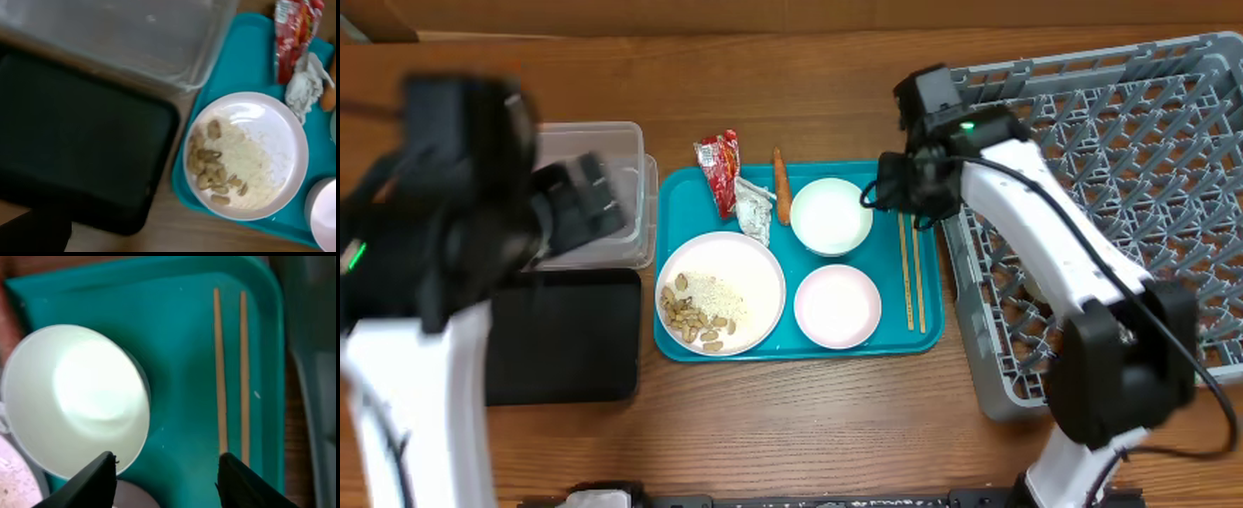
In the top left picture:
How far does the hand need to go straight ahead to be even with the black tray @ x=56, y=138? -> 27.3 cm
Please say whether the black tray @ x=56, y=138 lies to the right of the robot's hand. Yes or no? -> no
